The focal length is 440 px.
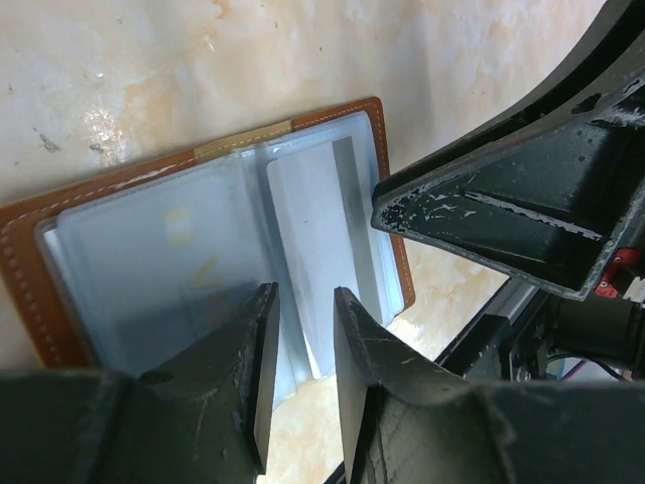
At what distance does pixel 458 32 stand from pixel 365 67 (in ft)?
0.28

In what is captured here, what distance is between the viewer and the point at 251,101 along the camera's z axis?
0.15 metres

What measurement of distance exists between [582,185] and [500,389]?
149 mm

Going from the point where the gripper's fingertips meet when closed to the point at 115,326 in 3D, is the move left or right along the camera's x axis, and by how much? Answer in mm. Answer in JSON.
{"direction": "left", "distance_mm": 50}

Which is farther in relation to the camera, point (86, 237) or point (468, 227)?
point (468, 227)

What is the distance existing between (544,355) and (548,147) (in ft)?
0.96

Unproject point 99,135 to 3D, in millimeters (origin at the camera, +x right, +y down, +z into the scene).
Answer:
(-61, -29, 115)

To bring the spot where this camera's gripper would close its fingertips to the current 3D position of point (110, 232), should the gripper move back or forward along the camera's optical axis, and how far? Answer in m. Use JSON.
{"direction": "back", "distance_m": 0.035}

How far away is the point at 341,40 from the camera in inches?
6.95

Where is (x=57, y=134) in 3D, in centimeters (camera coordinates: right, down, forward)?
(-6.8, -2.7, 10.7)

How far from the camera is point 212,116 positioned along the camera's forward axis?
13.9 centimetres

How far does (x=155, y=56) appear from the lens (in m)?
0.12

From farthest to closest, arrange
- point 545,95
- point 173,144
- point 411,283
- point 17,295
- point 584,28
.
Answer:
point 584,28 > point 411,283 > point 545,95 > point 173,144 > point 17,295

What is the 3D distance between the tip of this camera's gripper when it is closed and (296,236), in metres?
0.03

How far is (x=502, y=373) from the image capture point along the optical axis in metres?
0.34

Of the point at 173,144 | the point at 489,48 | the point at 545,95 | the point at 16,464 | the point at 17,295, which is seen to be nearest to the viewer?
the point at 16,464

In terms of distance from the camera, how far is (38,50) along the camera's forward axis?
102 millimetres

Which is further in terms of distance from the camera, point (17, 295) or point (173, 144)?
point (173, 144)

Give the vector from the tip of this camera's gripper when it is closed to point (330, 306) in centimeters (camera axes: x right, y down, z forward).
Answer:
(1.0, 0.7, 3.1)

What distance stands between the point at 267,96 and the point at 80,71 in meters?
0.06

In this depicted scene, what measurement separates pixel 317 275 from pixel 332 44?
92mm

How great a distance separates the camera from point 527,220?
16.4 centimetres

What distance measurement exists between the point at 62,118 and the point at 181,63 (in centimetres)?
3.9

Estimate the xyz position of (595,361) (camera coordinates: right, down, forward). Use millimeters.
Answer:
(224, 98, 366)

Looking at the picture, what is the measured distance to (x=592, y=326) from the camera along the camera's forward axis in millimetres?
357

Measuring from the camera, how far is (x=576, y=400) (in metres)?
0.03

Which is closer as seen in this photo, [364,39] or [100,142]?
[100,142]
